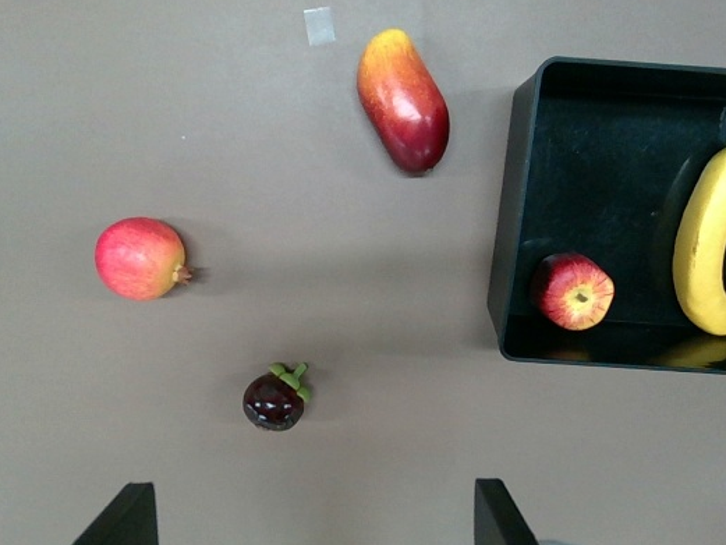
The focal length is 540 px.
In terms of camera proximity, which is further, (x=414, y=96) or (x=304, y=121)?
(x=304, y=121)

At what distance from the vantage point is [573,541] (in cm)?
61.9

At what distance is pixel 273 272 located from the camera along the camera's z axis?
1.764 feet

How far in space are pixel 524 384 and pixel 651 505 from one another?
21.7 cm

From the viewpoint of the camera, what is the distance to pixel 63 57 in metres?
0.490

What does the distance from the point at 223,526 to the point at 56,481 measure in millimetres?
199

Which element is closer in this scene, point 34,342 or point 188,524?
point 34,342

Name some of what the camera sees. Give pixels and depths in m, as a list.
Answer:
- banana [712, 233]: 0.492 m
- box [517, 213]: 0.445 m

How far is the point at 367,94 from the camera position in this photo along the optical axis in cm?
46.0

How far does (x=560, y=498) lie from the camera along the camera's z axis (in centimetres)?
60.4

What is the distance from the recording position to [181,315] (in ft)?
1.807

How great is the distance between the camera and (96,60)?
490 millimetres

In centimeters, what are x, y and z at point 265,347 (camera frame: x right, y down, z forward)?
(-10.2, 7.8, 55.9)

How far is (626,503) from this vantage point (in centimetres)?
60.5

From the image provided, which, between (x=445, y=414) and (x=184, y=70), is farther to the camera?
(x=445, y=414)

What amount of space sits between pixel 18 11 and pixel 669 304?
0.676 m

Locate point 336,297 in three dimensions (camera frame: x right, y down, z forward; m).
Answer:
(-0.027, 0.025, 0.544)

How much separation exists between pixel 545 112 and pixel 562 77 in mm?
55
